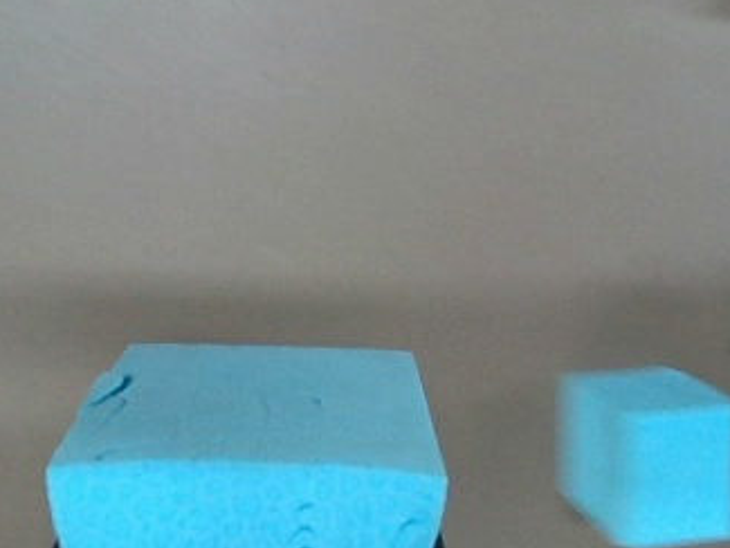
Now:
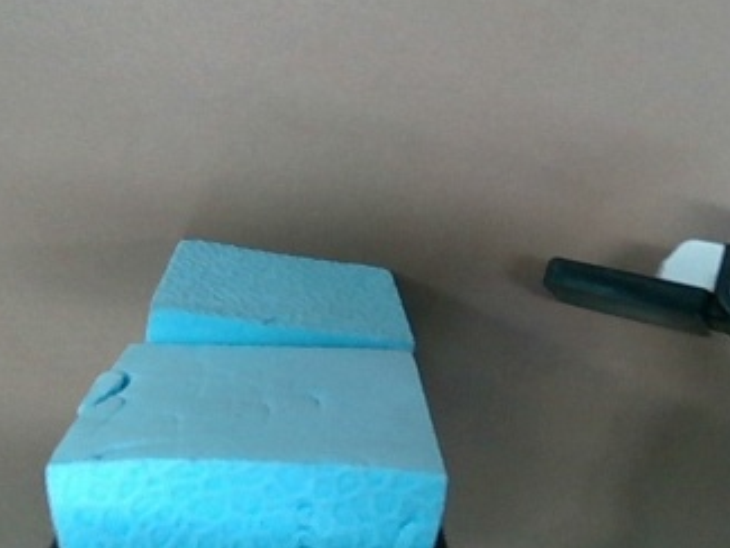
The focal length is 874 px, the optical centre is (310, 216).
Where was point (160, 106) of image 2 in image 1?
[545, 306]
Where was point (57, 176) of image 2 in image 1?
[495, 355]
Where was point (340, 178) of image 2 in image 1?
[639, 324]
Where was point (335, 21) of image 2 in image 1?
[627, 244]
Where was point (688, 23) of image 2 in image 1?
out of view
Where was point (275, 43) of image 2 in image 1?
[599, 261]
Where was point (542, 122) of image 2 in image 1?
out of view
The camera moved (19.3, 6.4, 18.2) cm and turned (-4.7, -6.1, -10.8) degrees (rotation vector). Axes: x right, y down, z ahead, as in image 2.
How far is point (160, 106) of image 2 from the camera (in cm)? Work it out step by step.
Same point in image 1: (545, 306)
Lens distortion: small
With the camera's turn undone = (545, 306) rotated by (4.7, 6.1, 10.8) degrees = (630, 289)
Shift in x = 630 − 160 = 470 px
Pixels from centre = 630 − 310 = 320 px
Depth = (focal length × move right − pixels from centre × move ahead) / shift = (874 × 19.3 − 320 × 18.2) / 470 = (16868.2 − 5824) / 470 = 11044.2 / 470 = 23.5 cm
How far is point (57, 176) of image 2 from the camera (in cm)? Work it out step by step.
Same point in image 1: (495, 355)
Lens distortion: small
With the camera's turn undone = (495, 355) rotated by (4.7, 6.1, 10.8) degrees = (568, 327)
Shift in x = 568 − 57 = 511 px
Pixels from centre = 568 − 310 = 258 px
Depth = (focal length × move right − pixels from centre × move ahead) / shift = (874 × 19.3 − 258 × 18.2) / 511 = (16868.2 − 4695.6) / 511 = 12172.6 / 511 = 23.8 cm
